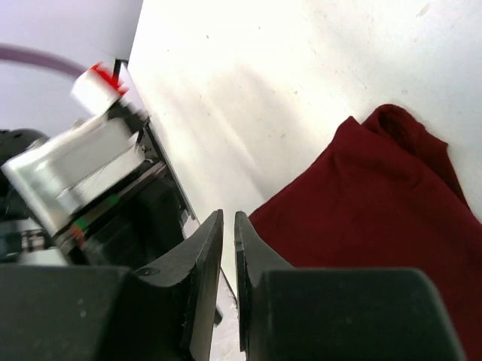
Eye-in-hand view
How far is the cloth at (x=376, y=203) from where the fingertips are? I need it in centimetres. 12.3 cm
